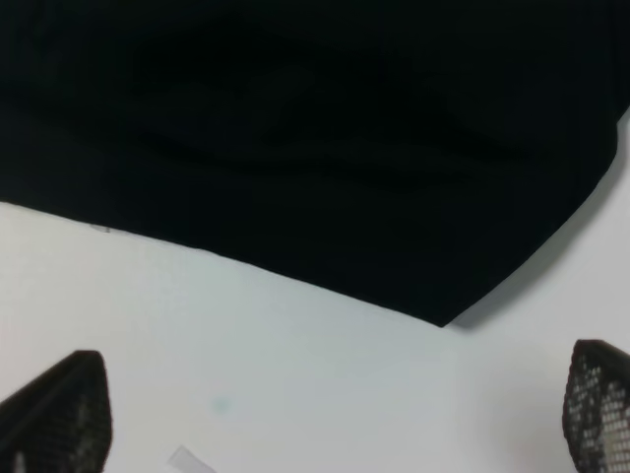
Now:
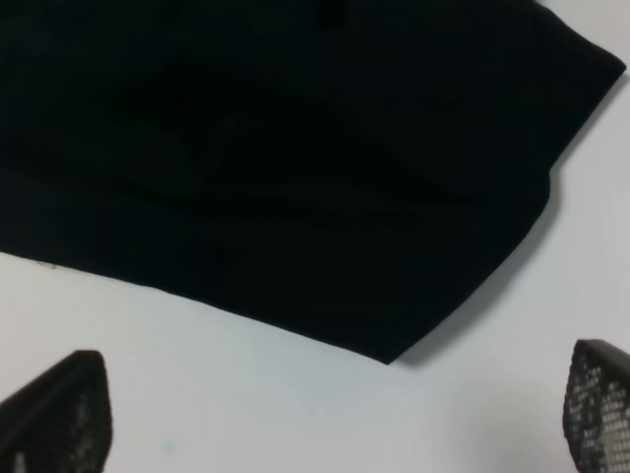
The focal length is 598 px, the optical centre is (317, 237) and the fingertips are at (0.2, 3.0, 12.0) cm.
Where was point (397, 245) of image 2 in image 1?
[450, 206]
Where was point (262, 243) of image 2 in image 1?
[312, 205]
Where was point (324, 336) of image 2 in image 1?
[375, 298]
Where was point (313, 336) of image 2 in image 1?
[364, 299]
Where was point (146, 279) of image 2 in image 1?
[195, 241]
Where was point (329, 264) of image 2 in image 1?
[380, 225]
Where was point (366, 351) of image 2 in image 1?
[418, 314]
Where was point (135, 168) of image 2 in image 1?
[182, 130]
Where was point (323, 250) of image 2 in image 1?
[374, 211]
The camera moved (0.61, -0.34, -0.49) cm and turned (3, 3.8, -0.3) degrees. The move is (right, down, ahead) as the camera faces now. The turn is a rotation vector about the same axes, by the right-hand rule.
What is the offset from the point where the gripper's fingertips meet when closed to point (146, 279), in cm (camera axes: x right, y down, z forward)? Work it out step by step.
In image 1: (195, 241)
Lens distortion: small, but the point shifts too little to triangulate reliably
Depth by eye ≈ 31.1 cm
Right of the camera = (x − centre x) × depth ÷ focal length = (146 − 317) × 31.1 ÷ 598 = -8.9 cm
Down from the camera = (y − centre y) × depth ÷ focal length = (279 − 237) × 31.1 ÷ 598 = 2.2 cm
Offset = (right, down, depth) − fingertips = (-8.9, 2.2, 31.1) − (0.2, 3.0, 12.0) = (-9.1, -0.8, 19.1) cm
Between the fingers? no
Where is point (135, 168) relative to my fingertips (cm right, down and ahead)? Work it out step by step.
In image 1: (182, 130)
Lens distortion: small
Corrected for the turn = (182, 130) rotated by (-3, -3.8, 0.3) degrees = (141, 160)
Shift in y = 160 − 168 = -8 px, too small to triangulate
Depth by eye ≈ 31.2 cm
Right of the camera = (x − centre x) × depth ÷ focal length = (135 − 317) × 31.2 ÷ 598 = -9.5 cm
Down from the camera = (y − centre y) × depth ÷ focal length = (168 − 237) × 31.2 ÷ 598 = -3.6 cm
Offset = (right, down, depth) − fingertips = (-9.5, -3.6, 31.2) − (0.2, 3.0, 12.0) = (-9.7, -6.6, 19.2) cm
Between the fingers? no
